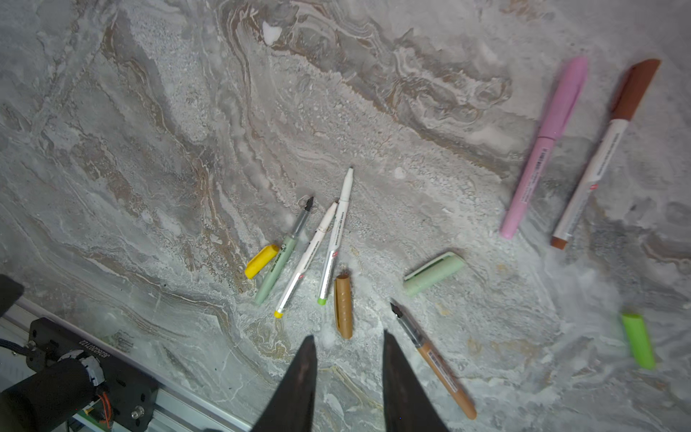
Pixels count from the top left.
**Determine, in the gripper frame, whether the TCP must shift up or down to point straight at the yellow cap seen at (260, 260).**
Down

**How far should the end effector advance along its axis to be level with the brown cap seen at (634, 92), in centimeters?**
Approx. 13.2 cm

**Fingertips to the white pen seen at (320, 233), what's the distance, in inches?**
Approx. 5.7 in

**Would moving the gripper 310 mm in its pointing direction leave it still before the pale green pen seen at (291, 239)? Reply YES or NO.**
NO

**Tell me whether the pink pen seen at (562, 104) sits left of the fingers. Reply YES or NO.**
NO

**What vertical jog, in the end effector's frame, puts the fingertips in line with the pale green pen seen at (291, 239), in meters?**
Down 0.043 m

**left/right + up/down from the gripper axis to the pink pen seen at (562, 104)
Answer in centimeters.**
Right 16.9 cm / up 7.2 cm

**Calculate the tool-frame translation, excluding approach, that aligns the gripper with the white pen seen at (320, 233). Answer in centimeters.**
Left 2.4 cm / down 3.6 cm

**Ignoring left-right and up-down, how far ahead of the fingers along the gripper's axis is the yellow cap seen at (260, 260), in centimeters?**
Approx. 13.9 cm

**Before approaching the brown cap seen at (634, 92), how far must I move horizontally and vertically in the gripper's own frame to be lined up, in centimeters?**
Right 21.4 cm / up 8.0 cm

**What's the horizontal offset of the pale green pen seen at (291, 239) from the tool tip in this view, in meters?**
Left 0.053 m

